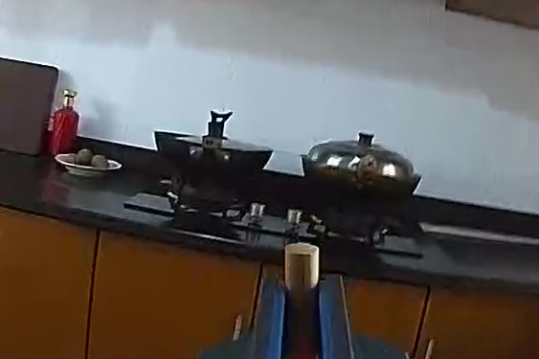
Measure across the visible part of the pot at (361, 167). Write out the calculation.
True size ≈ 28.1 cm
Edges: (309, 150), (419, 177)
Size in pixels = √((419 − 309)² + (177 − 150)²) = 113 px
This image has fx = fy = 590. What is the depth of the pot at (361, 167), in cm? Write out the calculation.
Depth = focal length × true size ÷ size in pixels = 590 × 28.1 ÷ 113 = 146.7 cm
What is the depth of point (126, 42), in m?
1.749
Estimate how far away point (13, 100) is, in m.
1.680
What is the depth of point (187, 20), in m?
1.750
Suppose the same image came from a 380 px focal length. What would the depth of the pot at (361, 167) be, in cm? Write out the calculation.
Depth = focal length × true size ÷ size in pixels = 380 × 28.1 ÷ 113 = 94.5 cm
